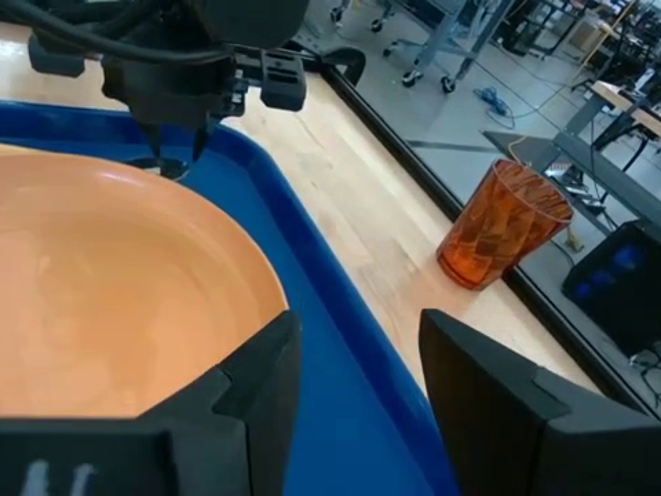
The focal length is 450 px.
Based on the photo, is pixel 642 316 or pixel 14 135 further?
pixel 642 316

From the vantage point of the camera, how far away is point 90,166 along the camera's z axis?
0.295 metres

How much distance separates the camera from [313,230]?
368 millimetres

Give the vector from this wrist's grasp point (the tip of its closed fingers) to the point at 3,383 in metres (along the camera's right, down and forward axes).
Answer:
(-0.168, 0.047, 0.100)

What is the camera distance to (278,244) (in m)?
0.373

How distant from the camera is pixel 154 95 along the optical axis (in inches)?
9.87

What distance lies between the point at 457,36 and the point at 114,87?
12.743ft

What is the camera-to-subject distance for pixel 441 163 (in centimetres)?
282.6

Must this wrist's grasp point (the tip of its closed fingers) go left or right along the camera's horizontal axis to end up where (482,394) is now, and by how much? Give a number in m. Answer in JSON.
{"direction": "right", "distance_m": 0.018}

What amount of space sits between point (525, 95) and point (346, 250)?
485.7cm

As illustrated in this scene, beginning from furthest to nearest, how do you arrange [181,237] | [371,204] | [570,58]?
1. [570,58]
2. [371,204]
3. [181,237]

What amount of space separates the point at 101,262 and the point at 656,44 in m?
5.001

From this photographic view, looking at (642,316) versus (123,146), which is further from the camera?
(642,316)

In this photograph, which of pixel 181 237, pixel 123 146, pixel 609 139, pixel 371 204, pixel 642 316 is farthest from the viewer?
pixel 609 139

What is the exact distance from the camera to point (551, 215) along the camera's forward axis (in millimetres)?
416

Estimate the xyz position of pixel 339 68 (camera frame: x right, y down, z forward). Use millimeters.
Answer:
(13, -281, 694)

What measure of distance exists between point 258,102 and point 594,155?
2.475 metres

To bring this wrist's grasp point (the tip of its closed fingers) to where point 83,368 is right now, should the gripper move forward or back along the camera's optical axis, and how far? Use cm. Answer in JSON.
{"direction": "forward", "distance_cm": 12.2}

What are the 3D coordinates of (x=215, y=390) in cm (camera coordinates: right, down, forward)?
(-1.7, 2.1, 6.4)

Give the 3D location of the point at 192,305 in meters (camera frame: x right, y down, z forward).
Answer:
(-0.089, 0.036, 0.280)

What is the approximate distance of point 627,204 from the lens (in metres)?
2.310

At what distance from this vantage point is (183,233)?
0.298 meters

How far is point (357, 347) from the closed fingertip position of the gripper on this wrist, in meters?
0.222

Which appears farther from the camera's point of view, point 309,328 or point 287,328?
point 309,328

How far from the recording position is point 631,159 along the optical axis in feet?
9.318

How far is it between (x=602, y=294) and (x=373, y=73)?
2240 mm

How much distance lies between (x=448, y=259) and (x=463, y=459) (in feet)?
1.252
